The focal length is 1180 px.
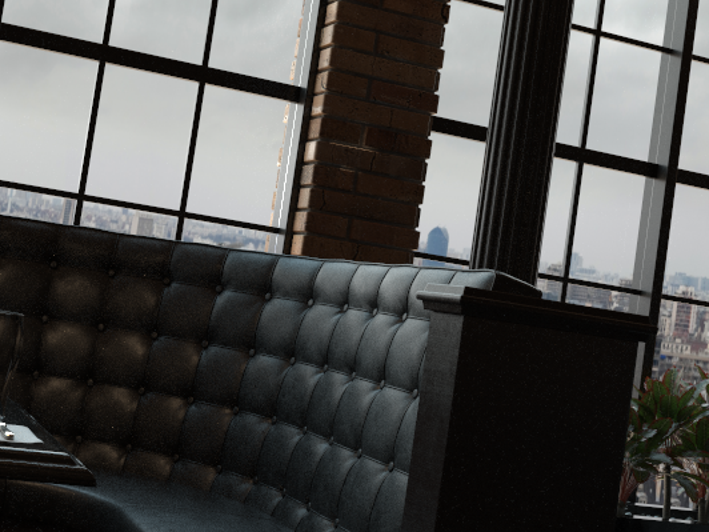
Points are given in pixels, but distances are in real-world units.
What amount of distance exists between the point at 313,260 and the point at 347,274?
0.66 feet

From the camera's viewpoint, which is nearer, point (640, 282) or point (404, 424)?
point (404, 424)

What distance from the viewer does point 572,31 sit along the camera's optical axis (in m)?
5.11

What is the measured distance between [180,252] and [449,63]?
5.63ft

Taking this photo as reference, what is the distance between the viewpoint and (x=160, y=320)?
142 inches

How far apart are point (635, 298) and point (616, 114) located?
2.64 ft

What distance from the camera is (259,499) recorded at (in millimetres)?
3244

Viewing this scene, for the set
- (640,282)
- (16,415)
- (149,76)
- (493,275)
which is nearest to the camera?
(16,415)

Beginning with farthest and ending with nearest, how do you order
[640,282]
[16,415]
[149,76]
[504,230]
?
1. [640,282]
2. [149,76]
3. [504,230]
4. [16,415]

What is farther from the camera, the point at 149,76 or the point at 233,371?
the point at 149,76

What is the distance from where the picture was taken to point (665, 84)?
532 cm

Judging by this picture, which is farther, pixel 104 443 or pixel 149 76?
pixel 149 76

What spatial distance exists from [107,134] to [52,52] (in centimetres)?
35

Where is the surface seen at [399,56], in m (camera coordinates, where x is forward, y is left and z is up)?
(4.55, -0.17, 0.81)

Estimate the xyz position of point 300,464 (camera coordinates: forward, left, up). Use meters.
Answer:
(3.12, 0.14, -0.52)

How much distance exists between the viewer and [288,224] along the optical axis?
4.51 m

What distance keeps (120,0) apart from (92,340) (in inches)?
55.0

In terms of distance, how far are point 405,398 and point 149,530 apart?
66 centimetres

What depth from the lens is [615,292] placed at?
206 inches

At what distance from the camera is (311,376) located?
3.26 meters

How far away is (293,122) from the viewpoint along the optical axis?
4.60 meters

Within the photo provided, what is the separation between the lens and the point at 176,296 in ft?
11.9

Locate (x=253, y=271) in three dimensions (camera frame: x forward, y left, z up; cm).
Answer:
(356, 30, -2)
